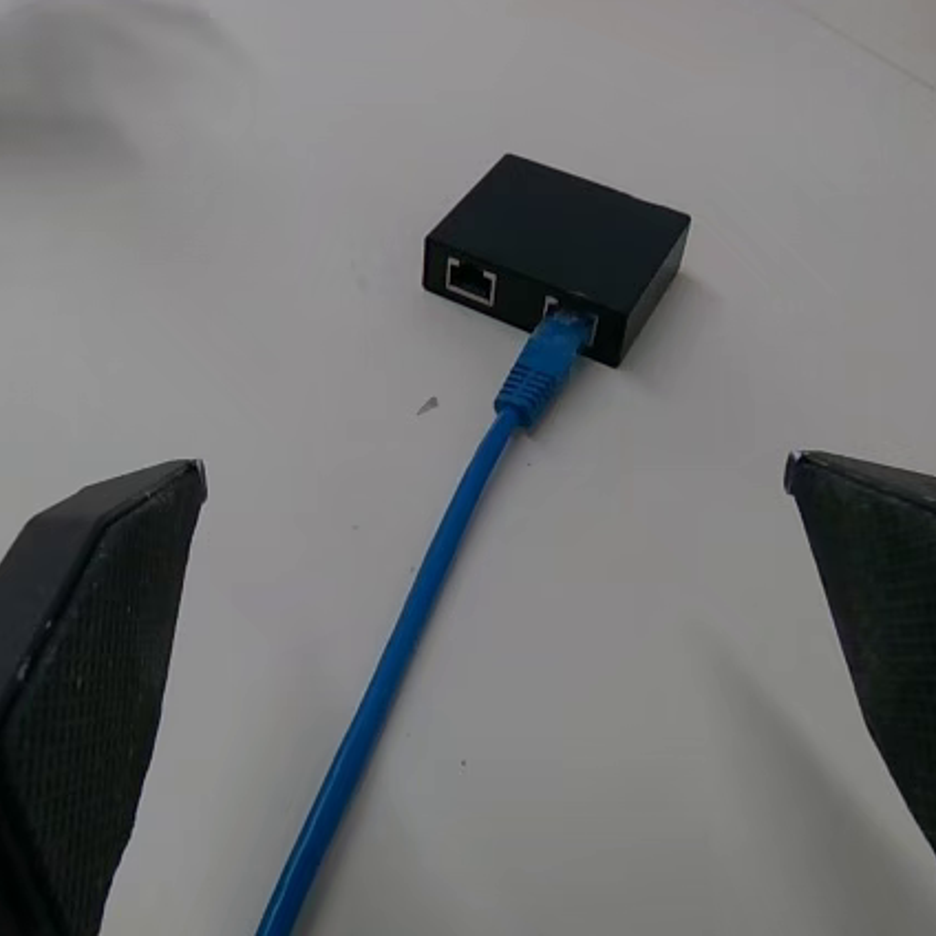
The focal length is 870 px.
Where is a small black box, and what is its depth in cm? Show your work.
Position in the image: (541, 239)
Opposite edges: (453, 210), (661, 295)
Size in the image = sqrt((661 - 453)^2 + (295 - 210)^2) = 225 px
Actual size ≈ 5.6 cm
Depth = focal length * actual size / size in the image = 870 * 5.6 / 225 = 21.7 cm
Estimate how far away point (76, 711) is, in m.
0.066
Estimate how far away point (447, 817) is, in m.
0.138
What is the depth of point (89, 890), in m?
0.068
